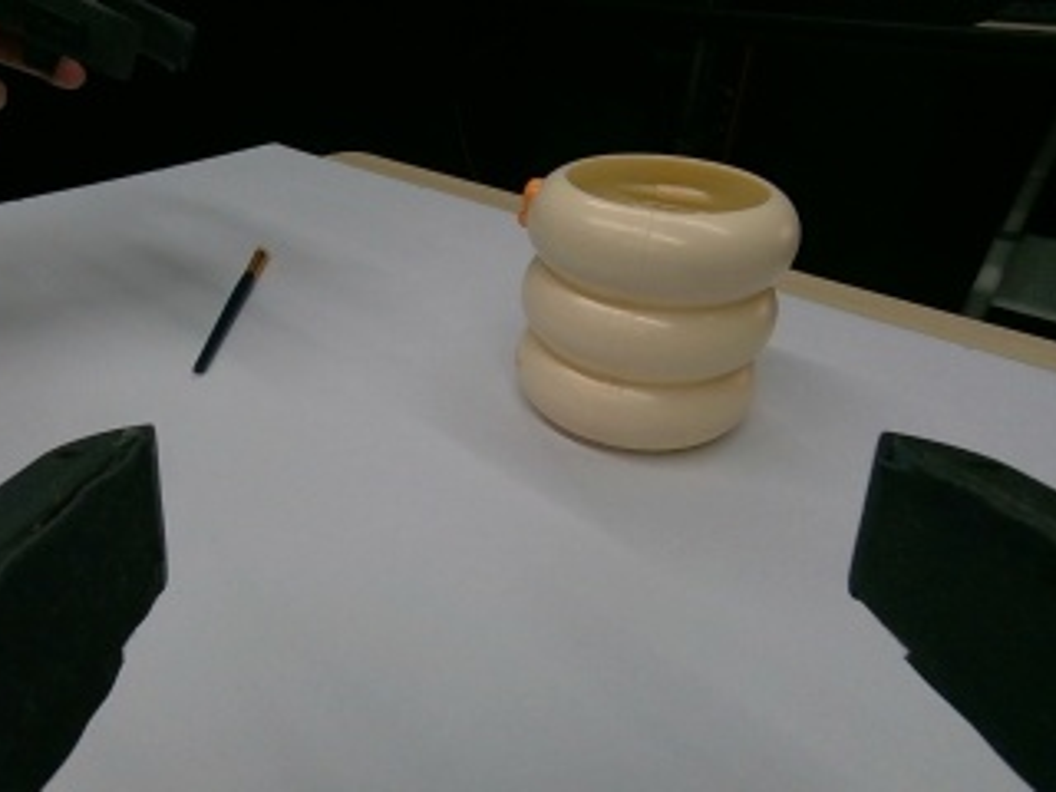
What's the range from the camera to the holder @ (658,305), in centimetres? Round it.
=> 26 cm
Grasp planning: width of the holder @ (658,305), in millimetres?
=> 96 mm
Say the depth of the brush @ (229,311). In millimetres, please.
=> 396 mm
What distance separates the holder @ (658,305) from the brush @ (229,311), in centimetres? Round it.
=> 24 cm
